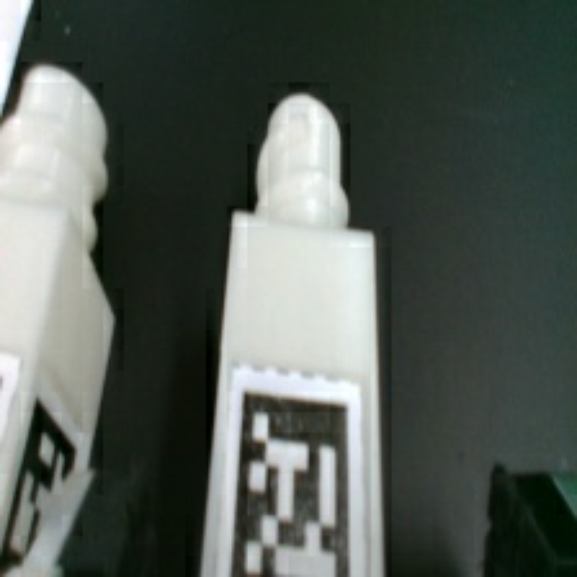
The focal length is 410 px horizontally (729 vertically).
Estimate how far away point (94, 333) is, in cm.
9.7
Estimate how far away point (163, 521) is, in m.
0.096
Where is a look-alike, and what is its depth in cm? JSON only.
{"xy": [52, 284], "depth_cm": 7.8}
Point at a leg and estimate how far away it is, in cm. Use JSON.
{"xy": [297, 387], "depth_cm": 7.4}
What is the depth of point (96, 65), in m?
0.133
